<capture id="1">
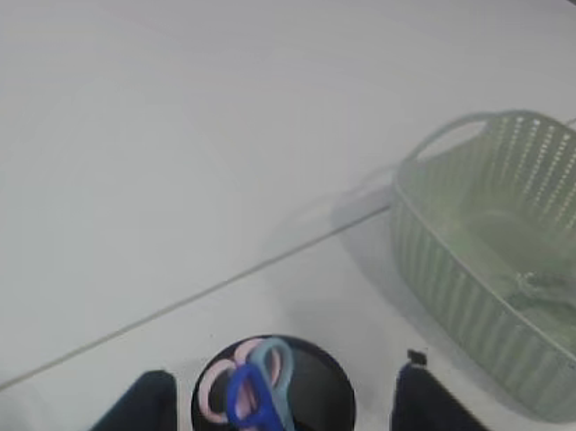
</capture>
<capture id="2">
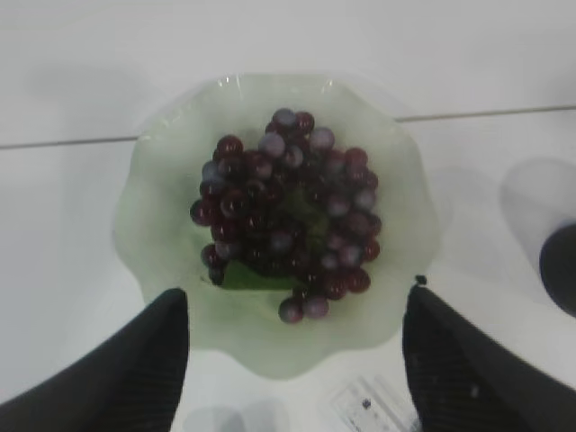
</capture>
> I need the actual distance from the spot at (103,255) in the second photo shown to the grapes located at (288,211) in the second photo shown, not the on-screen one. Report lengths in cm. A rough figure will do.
15
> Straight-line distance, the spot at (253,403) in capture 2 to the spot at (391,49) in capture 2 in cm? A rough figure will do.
32
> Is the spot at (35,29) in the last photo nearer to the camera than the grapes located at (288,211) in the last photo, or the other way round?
grapes located at (288,211) in the last photo
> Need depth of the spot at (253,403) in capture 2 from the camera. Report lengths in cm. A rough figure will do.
31
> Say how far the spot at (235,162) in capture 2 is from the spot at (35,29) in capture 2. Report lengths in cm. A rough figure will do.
25
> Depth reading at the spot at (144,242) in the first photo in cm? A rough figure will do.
54
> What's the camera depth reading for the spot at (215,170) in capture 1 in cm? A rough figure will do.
60
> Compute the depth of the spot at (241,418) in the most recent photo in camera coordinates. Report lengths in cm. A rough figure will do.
31
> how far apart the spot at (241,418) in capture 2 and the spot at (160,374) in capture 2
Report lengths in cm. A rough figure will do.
24
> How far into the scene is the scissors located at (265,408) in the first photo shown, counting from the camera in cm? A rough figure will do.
35
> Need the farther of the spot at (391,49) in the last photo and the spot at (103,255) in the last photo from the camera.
spot at (391,49) in the last photo
